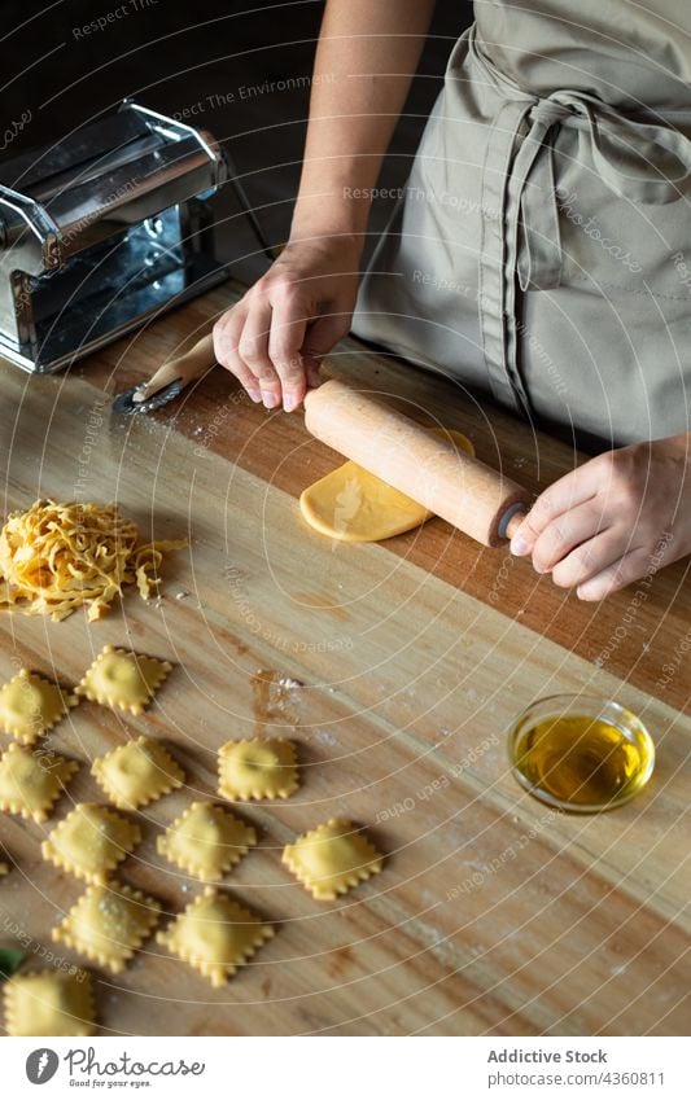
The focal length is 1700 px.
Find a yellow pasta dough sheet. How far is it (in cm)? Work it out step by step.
Position in the image: (366, 502)
Endpoints: (307, 522), (473, 454)
Size in the image = √((473 − 307)² + (522 − 454)²) = 179 px
True size ≈ 14.3 cm
Depth = focal length × true size / size in the image = 1700 × 14.3 / 179 = 135.8 cm
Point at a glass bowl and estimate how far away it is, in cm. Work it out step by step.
Position in the image: (581, 753)
Endpoints: (508, 740), (654, 766)
Size in the image = √((654 − 508)² + (766 − 740)²) = 148 px
True size ≈ 10.3 cm
Depth = focal length × true size / size in the image = 1700 × 10.3 / 148 = 118.3 cm
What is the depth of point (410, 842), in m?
1.148
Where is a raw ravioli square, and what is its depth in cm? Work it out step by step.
Position in the image: (215, 936)
Endpoints: (156, 937), (274, 933)
Size in the image = √((274 − 156)² + (937 − 933)²) = 118 px
True size ≈ 7.6 cm
Depth = focal length × true size / size in the image = 1700 × 7.6 / 118 = 109.5 cm
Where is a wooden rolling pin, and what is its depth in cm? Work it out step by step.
Position in the image: (416, 461)
Endpoints: (307, 394), (517, 524)
Size in the image = √((517 − 307)² + (524 − 394)²) = 247 px
True size ≈ 19.0 cm
Depth = focal length × true size / size in the image = 1700 × 19.0 / 247 = 130.8 cm
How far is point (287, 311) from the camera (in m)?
1.400
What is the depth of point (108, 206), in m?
1.429
